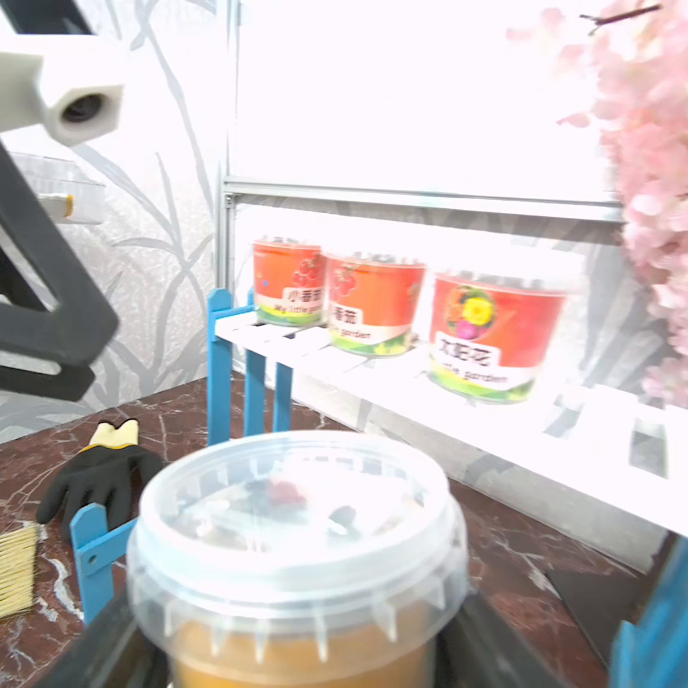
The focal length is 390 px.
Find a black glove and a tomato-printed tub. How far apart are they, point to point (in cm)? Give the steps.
Black glove: at (93, 479), depth ≈ 49.6 cm
Tomato-printed tub: at (288, 261), depth ≈ 26.0 cm
Offset in the image plane ≈ 33.1 cm
Depth offset = 49.6 - 26.0 = 23.6 cm
Distance = √(offset in the image plane² + depth offset²) = √(33.1² + 23.6²) = 40.7 cm
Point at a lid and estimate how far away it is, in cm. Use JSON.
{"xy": [513, 266], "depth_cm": 16.6}
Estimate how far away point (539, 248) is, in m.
0.508
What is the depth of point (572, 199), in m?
0.448
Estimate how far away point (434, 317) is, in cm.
20.0
